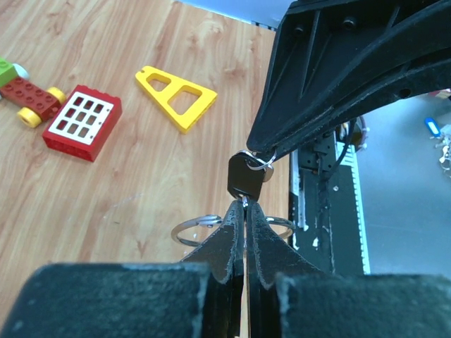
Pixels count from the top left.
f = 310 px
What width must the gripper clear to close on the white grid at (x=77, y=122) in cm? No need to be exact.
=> ~6 cm
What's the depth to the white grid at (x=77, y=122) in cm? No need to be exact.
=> ~41 cm
